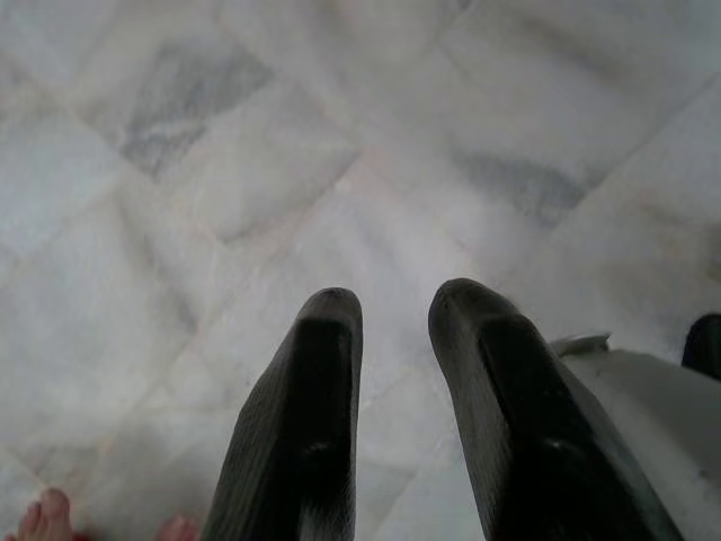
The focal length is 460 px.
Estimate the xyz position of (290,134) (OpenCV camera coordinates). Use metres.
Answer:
(-0.114, -0.209, 0.696)

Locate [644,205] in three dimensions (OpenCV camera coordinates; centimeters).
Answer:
(41.0, -9.7, 66.7)

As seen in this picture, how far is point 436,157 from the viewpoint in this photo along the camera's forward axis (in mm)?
683

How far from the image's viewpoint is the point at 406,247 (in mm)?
684

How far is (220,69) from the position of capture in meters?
0.70

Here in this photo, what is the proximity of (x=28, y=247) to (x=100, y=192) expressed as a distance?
0.482 ft

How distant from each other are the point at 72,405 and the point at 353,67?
683 millimetres

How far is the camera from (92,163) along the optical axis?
71.6 centimetres

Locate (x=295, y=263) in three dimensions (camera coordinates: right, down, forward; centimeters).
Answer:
(-10.5, -1.3, 69.4)

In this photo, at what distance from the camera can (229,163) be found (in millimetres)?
701

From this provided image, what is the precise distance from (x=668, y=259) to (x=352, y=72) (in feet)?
1.78

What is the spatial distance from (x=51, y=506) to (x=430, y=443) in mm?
543

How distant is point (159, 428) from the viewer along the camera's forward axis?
0.71m

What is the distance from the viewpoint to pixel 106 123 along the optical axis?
717mm

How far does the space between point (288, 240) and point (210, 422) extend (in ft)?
1.00

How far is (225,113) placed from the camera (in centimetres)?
70.3

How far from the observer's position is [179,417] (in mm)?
704

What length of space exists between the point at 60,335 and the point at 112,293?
0.11 m
